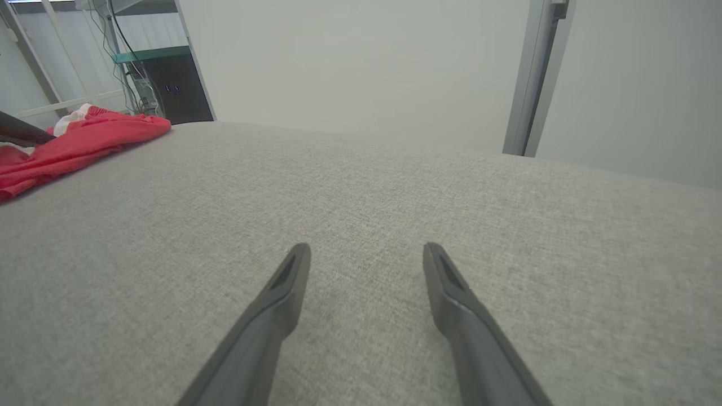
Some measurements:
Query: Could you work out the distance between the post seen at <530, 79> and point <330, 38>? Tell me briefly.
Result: approx 16.9 inches
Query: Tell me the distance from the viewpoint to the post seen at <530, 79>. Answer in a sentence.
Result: It's roughly 18.4 inches from the lens.
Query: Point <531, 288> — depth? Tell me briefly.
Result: Estimated at 3.9 inches.
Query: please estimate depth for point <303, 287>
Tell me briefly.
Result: Somewhere near 3.6 inches.
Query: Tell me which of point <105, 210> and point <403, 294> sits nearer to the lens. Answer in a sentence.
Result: Point <403, 294> is the nearer one.
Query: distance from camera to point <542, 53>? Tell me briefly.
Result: Close to 17.3 inches.
